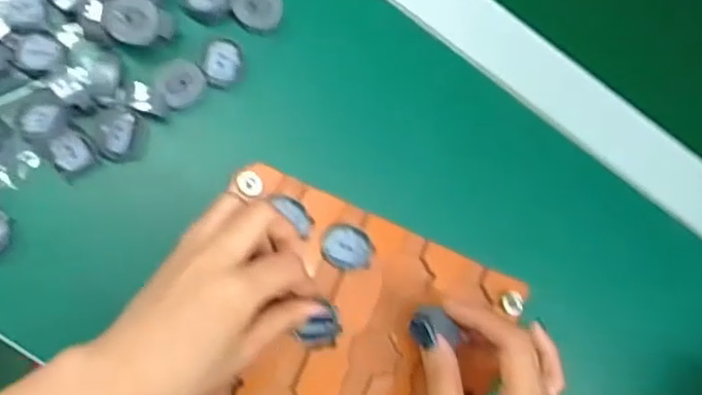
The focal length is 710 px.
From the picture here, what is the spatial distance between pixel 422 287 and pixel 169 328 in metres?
0.156

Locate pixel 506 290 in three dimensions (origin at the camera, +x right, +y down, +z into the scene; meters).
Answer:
(0.091, 0.055, 0.424)

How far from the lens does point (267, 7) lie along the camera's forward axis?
0.406 m

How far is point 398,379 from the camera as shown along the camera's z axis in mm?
410

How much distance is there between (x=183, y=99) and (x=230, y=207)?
2.88 inches

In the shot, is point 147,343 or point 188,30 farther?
point 188,30

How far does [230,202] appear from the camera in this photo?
1.194 feet

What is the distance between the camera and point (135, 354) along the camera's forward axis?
0.326 meters

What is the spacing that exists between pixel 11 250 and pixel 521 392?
0.283 meters

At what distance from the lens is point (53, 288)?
391mm

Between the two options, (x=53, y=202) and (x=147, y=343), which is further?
(x=53, y=202)

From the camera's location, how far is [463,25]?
47.6cm

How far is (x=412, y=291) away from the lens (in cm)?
41.6

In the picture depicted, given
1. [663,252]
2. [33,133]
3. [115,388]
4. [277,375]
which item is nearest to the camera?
[115,388]

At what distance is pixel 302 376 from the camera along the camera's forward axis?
0.398 meters

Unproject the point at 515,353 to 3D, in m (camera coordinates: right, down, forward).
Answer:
(0.081, 0.078, 0.357)

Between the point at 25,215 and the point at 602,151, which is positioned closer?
the point at 25,215

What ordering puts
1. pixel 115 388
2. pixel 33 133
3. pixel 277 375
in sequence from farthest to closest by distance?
pixel 277 375 > pixel 33 133 > pixel 115 388

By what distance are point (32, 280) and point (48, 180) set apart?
2.27 inches

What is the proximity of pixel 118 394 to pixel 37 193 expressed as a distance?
0.133 metres

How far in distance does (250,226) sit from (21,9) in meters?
0.177

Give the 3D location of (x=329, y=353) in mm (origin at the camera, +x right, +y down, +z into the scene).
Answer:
(-12, 89, 401)

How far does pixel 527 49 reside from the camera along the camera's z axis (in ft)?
1.559
